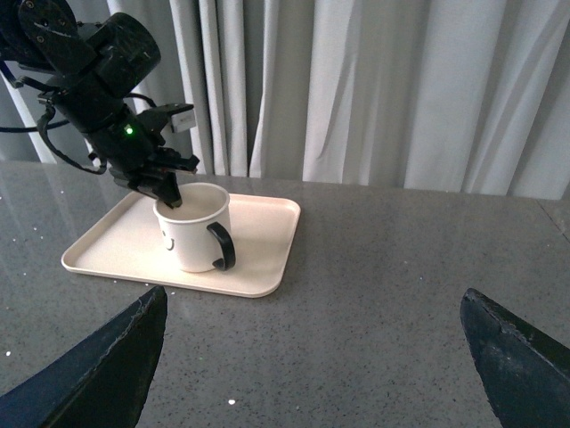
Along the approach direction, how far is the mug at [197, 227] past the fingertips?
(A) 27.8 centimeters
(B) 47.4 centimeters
A
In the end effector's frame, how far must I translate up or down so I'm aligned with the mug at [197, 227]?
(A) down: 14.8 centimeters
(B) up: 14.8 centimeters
A
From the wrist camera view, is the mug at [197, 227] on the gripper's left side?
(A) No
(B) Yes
B
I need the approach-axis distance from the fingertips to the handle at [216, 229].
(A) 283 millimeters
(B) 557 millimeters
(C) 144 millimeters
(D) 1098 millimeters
A
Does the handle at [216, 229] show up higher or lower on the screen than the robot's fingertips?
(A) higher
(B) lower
A
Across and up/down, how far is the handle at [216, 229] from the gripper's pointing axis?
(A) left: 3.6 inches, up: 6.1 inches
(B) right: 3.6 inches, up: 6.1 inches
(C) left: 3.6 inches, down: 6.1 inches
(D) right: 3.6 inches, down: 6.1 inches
C
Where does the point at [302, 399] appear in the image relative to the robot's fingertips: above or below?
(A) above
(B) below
B
